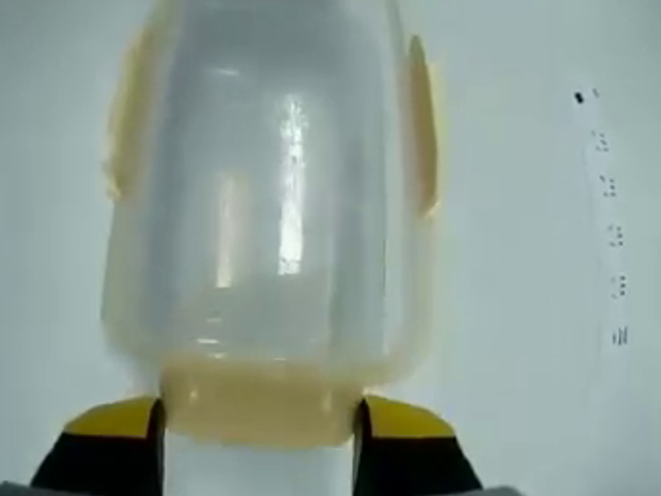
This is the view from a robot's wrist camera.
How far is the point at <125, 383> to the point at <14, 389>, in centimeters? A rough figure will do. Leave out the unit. 7
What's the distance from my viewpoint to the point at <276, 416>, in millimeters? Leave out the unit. 113
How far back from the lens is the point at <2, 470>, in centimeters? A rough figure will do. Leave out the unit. 15
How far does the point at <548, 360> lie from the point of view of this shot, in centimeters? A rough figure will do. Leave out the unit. 25
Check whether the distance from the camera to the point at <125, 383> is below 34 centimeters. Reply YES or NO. YES
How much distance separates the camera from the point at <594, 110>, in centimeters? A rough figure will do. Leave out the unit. 31
